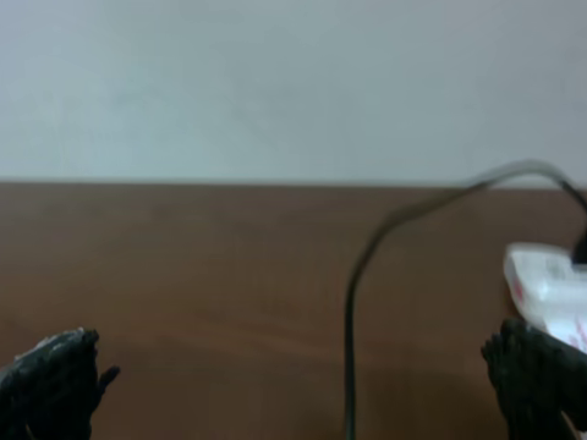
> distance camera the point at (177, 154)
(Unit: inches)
Around 25.8 in
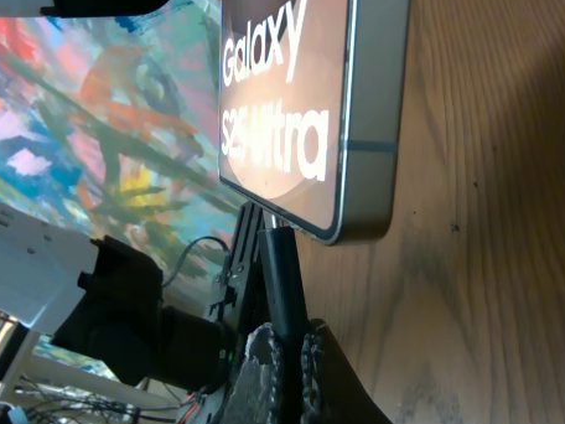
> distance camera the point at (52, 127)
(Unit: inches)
Around 40.7 in
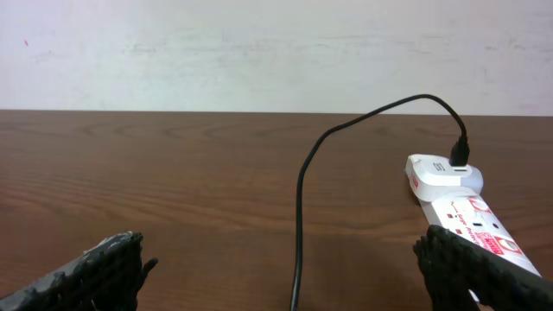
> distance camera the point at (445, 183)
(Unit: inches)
Around 11.8 in
